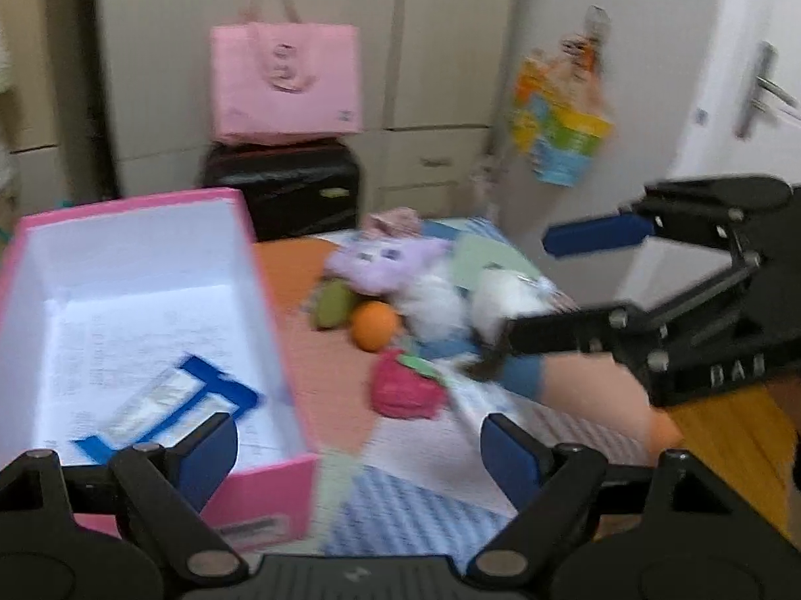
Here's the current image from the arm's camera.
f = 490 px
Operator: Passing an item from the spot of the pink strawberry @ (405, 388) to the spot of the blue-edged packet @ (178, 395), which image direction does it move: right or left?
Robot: Left.
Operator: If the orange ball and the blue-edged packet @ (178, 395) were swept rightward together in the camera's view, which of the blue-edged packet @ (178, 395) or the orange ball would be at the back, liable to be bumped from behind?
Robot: The blue-edged packet.
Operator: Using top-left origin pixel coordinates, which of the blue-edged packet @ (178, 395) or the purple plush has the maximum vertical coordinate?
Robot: The blue-edged packet.
